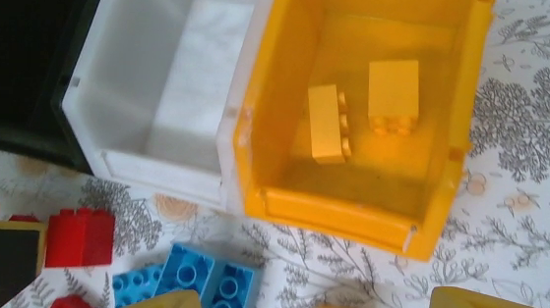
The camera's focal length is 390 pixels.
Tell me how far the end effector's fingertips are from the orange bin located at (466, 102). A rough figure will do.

The orange bin located at (466, 102) is located 142 millimeters from the end effector's fingertips.

